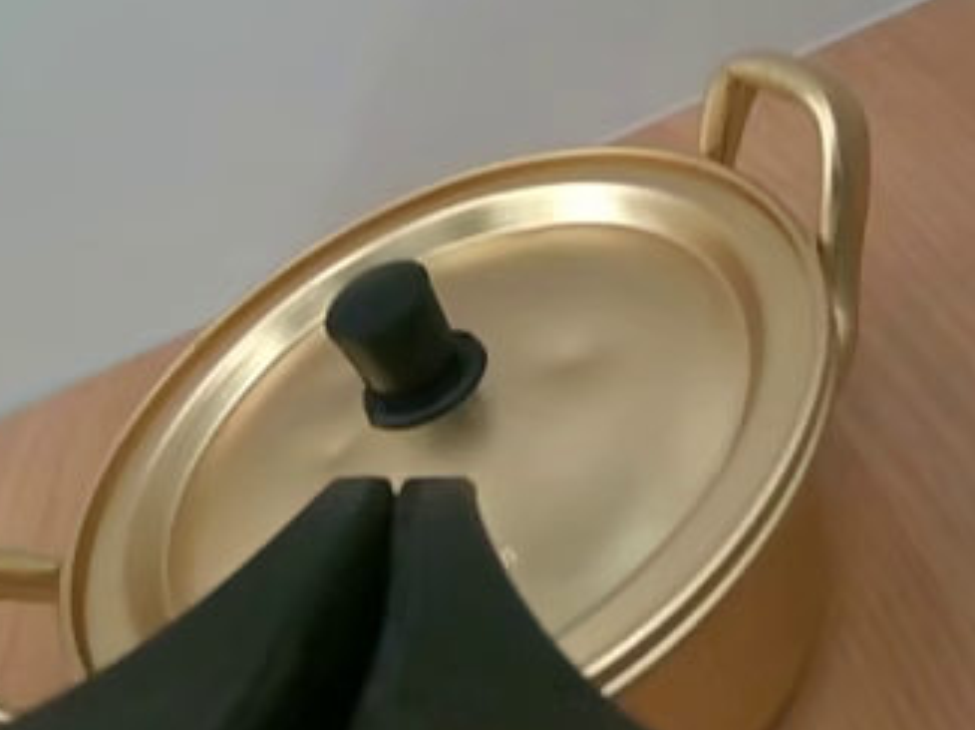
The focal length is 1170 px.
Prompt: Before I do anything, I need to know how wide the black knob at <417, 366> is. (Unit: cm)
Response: 2.0 cm

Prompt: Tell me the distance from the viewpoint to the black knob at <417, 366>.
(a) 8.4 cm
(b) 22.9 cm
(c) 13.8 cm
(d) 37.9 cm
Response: (b) 22.9 cm

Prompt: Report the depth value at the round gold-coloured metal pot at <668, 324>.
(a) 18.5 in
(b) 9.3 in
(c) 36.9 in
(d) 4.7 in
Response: (b) 9.3 in

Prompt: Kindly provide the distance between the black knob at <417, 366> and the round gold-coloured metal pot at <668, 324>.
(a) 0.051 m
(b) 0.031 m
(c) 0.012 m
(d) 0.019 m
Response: (a) 0.051 m

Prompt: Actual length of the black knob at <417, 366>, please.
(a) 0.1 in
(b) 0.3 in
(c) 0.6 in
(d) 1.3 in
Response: (d) 1.3 in

